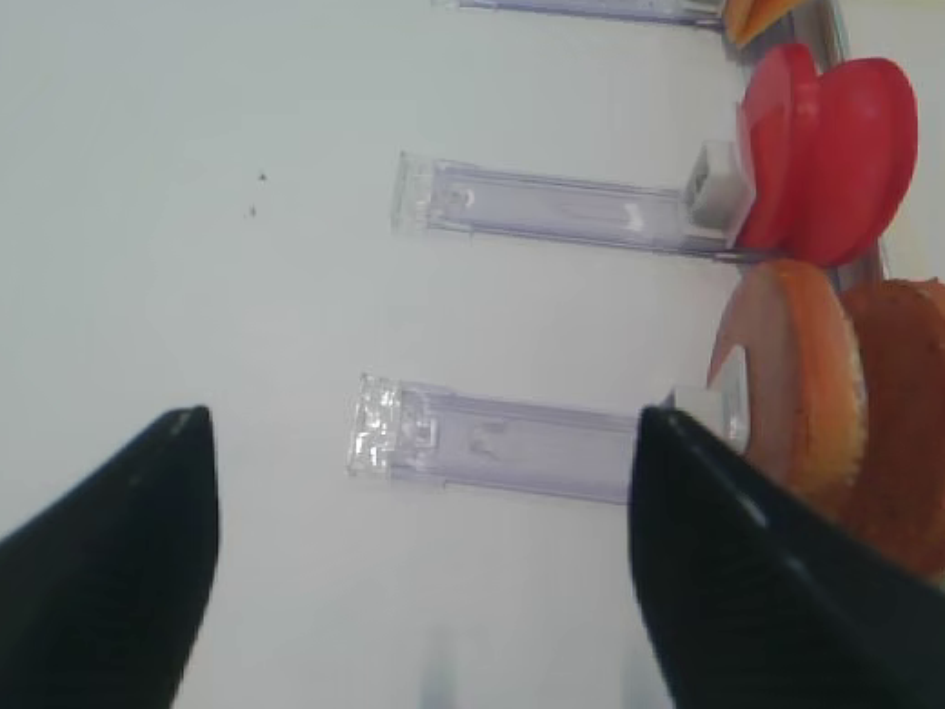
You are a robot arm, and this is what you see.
how far till the fingertips are even with the buns at pixel (880, 406)
Use inches. Digits only.
Answer: 5.2
right shift needed to reach the buns at pixel (880, 406)? Answer yes or no.
Answer: Yes.
